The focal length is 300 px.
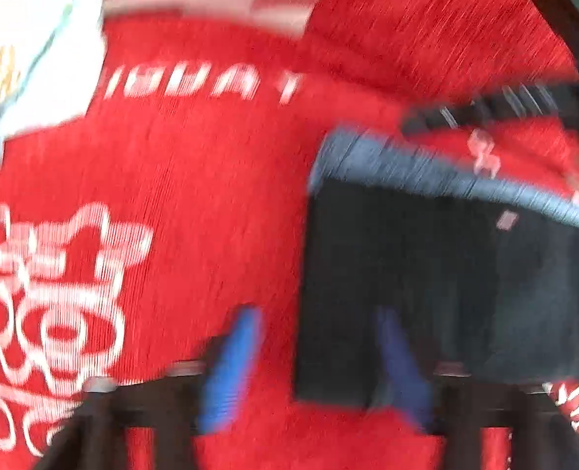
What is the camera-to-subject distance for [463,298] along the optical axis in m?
0.170

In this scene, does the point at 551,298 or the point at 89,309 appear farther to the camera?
the point at 551,298

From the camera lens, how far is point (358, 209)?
184 mm

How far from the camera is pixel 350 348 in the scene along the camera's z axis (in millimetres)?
157

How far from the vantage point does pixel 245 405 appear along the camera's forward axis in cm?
13.4

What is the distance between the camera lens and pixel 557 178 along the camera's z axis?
0.866ft

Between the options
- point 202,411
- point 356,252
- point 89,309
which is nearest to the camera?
point 202,411

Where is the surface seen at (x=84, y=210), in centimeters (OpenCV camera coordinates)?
(-11.4, -1.3, 13.8)

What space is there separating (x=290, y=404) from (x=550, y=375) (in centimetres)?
22.0

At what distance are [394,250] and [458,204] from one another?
68mm

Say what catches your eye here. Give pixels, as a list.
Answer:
- dark pants (452, 289)
- red blanket (198, 173)

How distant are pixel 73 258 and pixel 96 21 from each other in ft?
0.563

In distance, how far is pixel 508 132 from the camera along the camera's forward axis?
24.4 centimetres

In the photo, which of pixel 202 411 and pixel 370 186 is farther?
pixel 370 186

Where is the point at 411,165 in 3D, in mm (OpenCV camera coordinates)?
(86, -50, 197)

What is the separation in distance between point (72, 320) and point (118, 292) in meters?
0.032

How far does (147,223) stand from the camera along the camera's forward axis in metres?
0.146

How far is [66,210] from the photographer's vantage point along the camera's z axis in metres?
0.134
